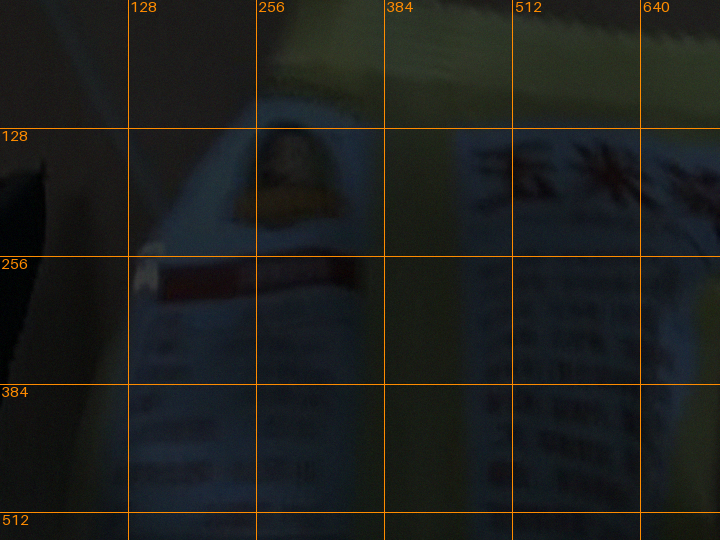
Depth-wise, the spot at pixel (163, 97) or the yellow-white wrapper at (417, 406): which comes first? The yellow-white wrapper at (417, 406).
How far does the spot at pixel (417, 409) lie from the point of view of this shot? Around 0.111 m.
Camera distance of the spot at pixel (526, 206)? Around 0.119 m.
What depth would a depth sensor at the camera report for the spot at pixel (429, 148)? Around 0.124 m.
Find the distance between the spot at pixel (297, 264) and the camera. Around 0.118 m.
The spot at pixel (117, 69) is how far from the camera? Around 0.138 m.
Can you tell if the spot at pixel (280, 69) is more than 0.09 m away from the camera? Yes.
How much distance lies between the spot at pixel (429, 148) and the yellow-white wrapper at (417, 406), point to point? Around 0.030 m.
